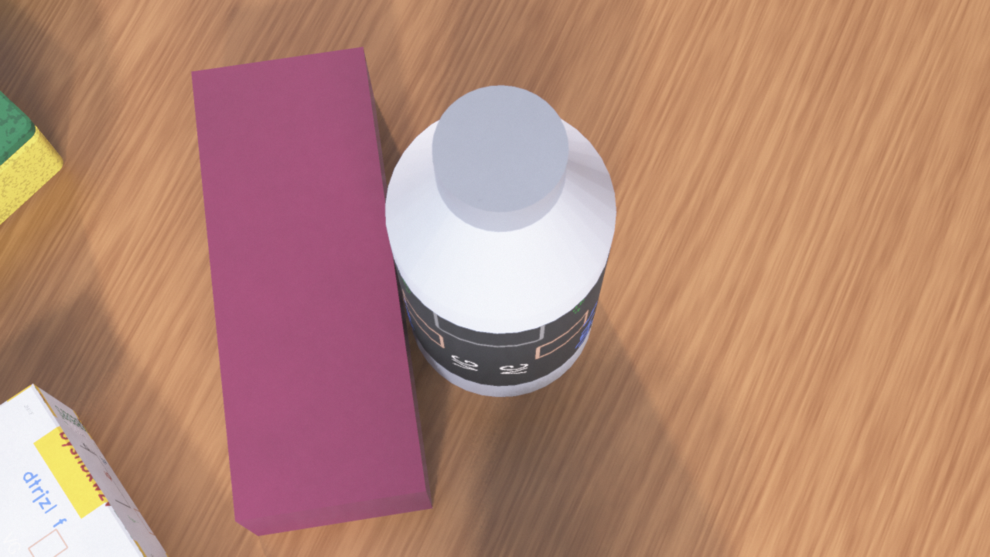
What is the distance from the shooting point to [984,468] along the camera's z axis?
39.4cm

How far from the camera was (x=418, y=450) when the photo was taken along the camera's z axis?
0.36 meters

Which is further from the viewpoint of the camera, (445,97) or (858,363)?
(445,97)

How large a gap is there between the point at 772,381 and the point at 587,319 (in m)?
0.07

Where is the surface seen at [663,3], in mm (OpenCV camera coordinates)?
(56, -91, 441)

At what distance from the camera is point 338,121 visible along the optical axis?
391 millimetres

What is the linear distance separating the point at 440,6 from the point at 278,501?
0.578 feet

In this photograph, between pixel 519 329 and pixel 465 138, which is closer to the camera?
pixel 465 138

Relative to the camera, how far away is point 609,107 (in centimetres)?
43.0

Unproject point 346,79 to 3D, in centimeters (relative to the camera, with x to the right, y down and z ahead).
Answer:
(-4.4, -5.9, 39.5)

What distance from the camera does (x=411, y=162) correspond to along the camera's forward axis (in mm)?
322

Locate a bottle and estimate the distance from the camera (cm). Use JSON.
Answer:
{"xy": [500, 240], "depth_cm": 30.3}

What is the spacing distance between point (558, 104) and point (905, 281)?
4.81 inches

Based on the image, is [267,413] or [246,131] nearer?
[267,413]

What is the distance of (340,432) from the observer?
1.191 feet

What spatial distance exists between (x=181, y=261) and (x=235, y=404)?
0.07 m

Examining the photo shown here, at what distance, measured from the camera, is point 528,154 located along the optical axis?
29.0 cm

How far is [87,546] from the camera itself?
35.1cm
